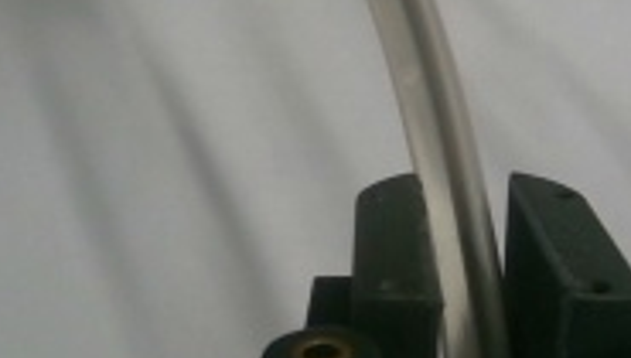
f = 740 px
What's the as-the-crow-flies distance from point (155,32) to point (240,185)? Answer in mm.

82 mm

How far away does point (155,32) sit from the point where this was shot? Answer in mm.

299 mm

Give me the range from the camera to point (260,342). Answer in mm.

225 mm

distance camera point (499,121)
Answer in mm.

261 mm

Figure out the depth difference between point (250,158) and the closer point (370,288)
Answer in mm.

184 mm

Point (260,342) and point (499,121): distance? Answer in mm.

114 mm

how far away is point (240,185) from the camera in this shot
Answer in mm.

257 mm

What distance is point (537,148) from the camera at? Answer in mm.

252 mm

